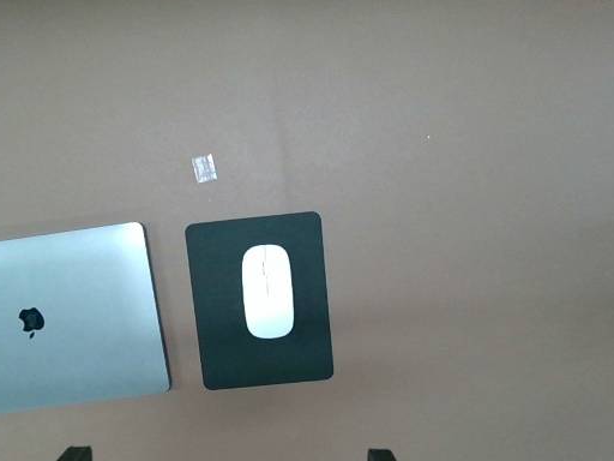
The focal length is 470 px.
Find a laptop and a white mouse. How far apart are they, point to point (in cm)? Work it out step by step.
Laptop: at (34, 321), depth ≈ 56.9 cm
White mouse: at (265, 269), depth ≈ 56.2 cm
Difference in the image plane ≈ 29.2 cm
Depth difference = 56.9 - 56.2 = 0.7 cm
Total distance = sqrt(difference in the image plane^2 + depth difference^2) = sqrt(29.2^2 + 0.7^2) = 29.2 cm
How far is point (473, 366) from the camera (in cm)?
57.6
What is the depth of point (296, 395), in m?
0.585
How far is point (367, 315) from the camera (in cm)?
56.9
